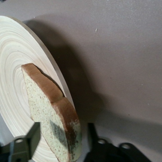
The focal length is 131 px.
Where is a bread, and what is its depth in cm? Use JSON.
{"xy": [55, 118], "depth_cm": 14.1}
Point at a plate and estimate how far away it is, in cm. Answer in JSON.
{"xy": [8, 63], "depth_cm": 27.2}
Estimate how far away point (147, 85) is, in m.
0.127
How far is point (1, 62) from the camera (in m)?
0.282
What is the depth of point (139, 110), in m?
0.140
